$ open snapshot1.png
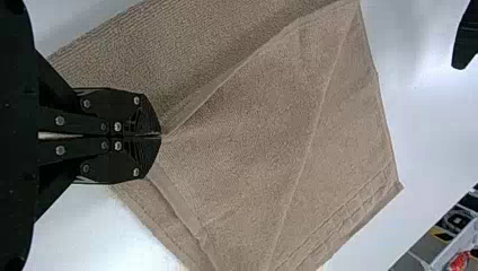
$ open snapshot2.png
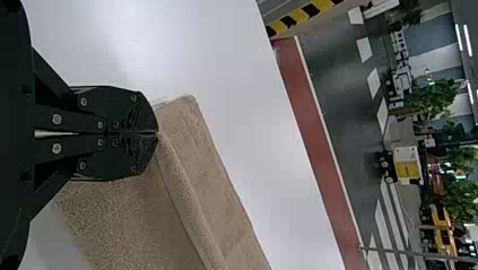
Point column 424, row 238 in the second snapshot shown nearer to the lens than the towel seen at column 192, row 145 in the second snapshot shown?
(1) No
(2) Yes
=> (1)
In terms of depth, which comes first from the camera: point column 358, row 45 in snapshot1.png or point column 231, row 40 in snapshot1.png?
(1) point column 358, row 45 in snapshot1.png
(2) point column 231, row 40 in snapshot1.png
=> (2)
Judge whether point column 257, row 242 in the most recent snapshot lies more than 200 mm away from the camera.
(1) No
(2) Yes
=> (2)
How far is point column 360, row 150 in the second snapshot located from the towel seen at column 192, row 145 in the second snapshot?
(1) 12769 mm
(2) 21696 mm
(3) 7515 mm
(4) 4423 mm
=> (4)
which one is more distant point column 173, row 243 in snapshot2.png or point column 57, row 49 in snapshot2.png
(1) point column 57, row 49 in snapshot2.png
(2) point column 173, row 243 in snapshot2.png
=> (2)
